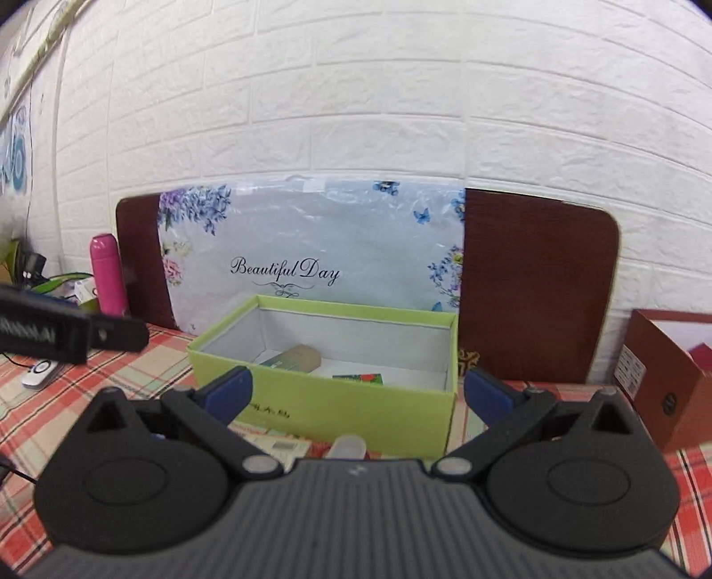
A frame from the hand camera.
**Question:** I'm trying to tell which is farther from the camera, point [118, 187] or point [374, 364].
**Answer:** Point [118, 187].

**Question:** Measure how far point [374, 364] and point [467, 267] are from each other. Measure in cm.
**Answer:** 17.7 centimeters.

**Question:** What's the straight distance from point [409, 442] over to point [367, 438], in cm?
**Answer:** 4.0 centimeters.

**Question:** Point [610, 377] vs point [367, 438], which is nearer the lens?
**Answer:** Point [367, 438].

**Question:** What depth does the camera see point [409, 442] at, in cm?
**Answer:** 28.2 centimeters.

